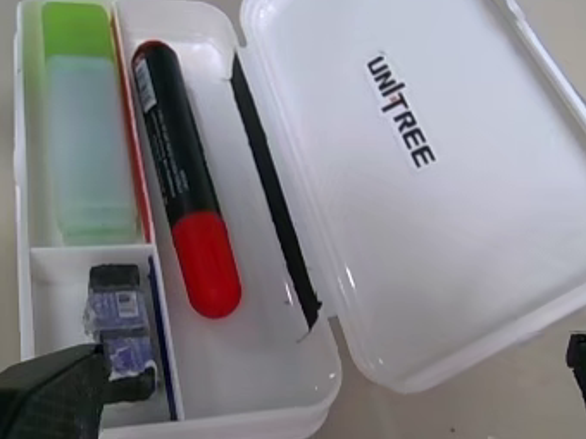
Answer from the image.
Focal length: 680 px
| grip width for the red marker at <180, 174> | 17 mm. |
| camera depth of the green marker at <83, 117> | 244 mm. |
